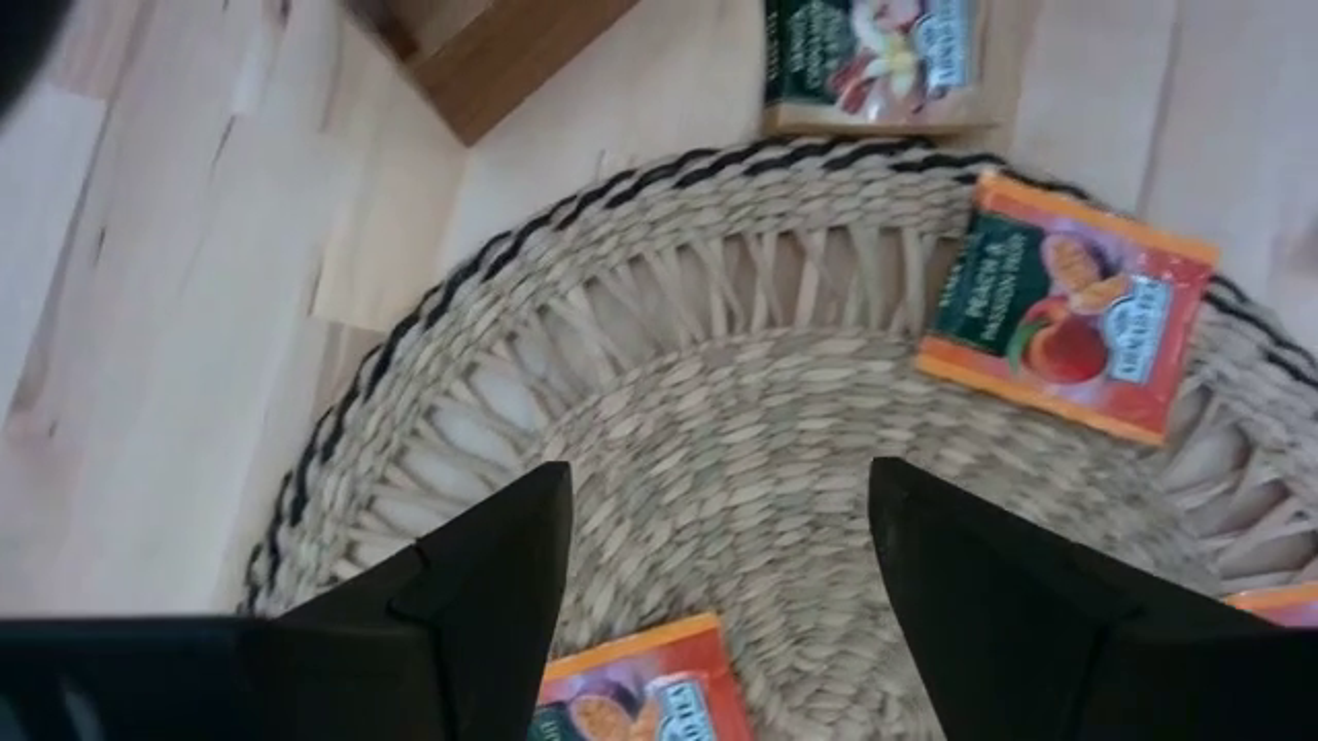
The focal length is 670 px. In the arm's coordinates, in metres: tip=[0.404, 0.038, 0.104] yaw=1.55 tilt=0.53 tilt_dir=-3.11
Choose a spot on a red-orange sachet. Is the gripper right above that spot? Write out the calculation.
Red-orange sachet: pixel (616, 698)
Spot straight below the gripper: (708, 496)
Offset right in the image ~ -0.028 m
Offset up in the image ~ -0.060 m
Image right, in the arm's axes = (cos(yaw), sin(yaw)) = (cos(1.55), sin(1.55)) = (0.021, 1.000)
Image up, in the arm's axes = (-sin(yaw), cos(yaw)) = (-1.000, 0.021)
Move = offset right * image right + offset up * image up = -0.028 * (0.021, 1.000) + (-0.060) * (-1.000, 0.021) = (0.059, -0.029) m
New position = tip + move = (0.404, 0.038) + (0.059, -0.029) = (0.463, 0.009) m
Distance to move = sqrt(0.059**2 + (-0.029)**2) = 0.066 m
Lined up (within 0.02 m)? 0.066 >= 0.02, so no
